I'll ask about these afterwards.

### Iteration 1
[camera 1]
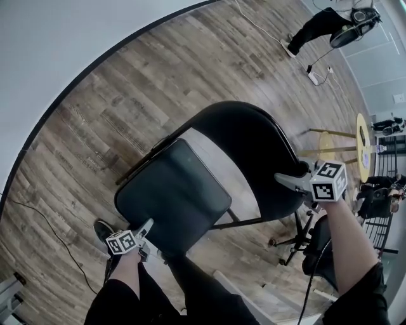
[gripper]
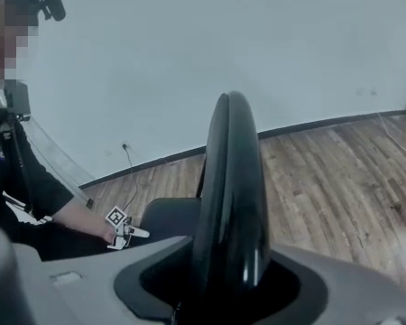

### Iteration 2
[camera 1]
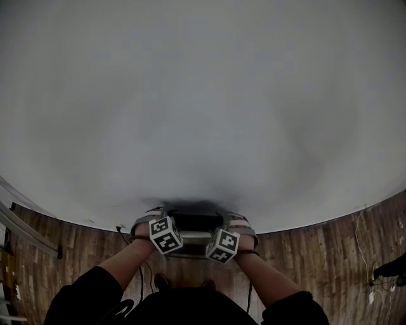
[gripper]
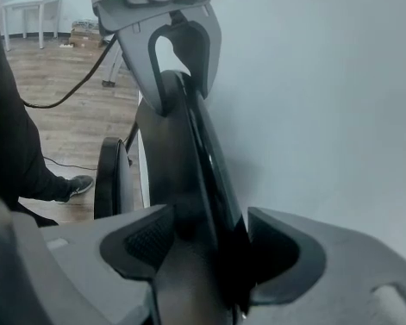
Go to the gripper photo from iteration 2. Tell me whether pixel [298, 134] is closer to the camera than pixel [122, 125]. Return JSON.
{"answer": true}

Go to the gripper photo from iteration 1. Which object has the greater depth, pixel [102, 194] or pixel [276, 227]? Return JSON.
{"answer": "pixel [102, 194]"}

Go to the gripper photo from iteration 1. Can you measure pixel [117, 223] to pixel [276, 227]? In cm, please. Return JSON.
{"answer_cm": 82.8}

